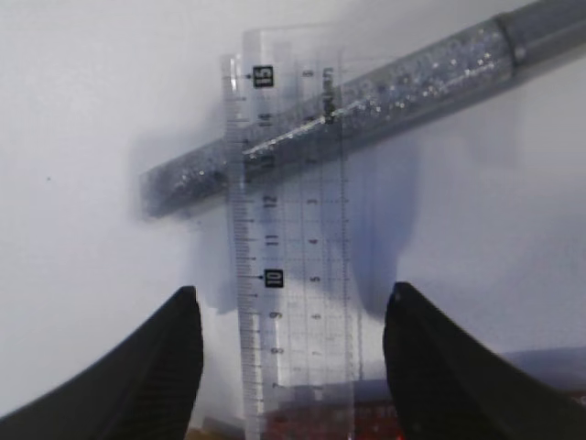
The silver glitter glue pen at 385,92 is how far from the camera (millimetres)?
104 millimeters.
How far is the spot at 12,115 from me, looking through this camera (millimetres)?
134 millimeters.
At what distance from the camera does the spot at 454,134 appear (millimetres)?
113 millimeters.
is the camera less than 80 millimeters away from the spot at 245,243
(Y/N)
N.
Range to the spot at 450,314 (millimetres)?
122 millimeters.
